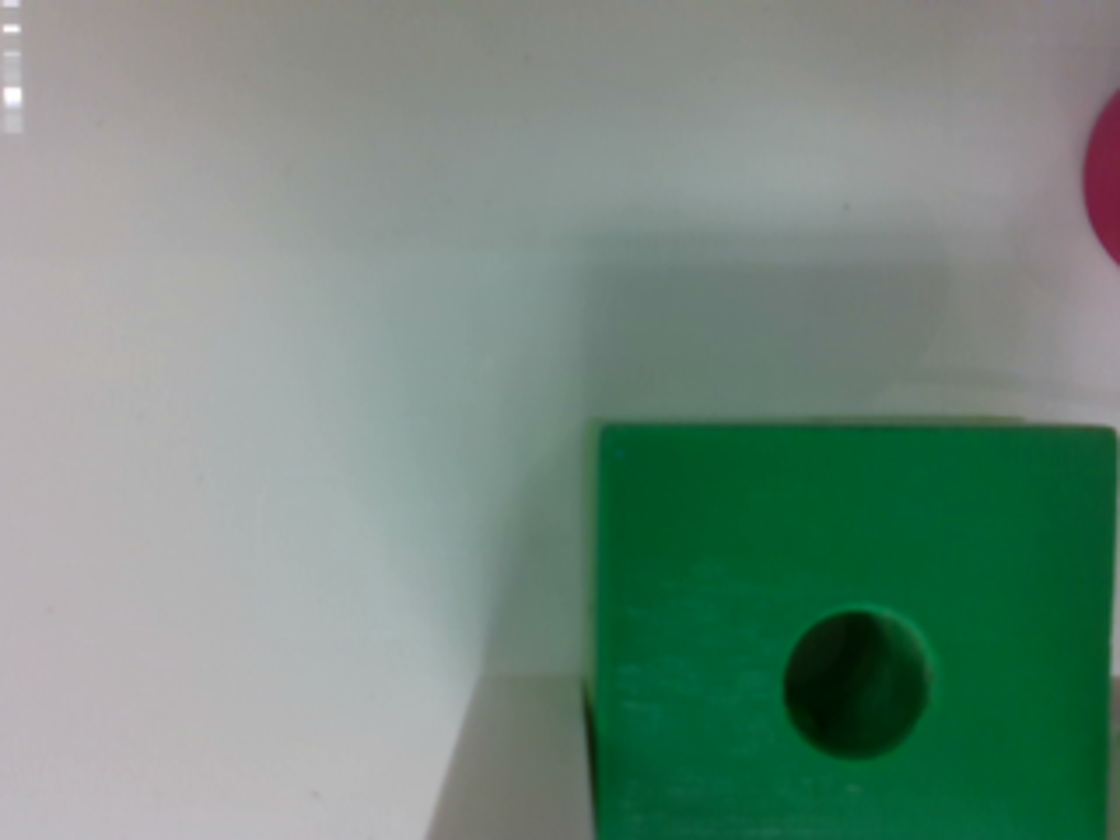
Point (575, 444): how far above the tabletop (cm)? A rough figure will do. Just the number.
0

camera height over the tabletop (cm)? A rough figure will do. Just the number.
15

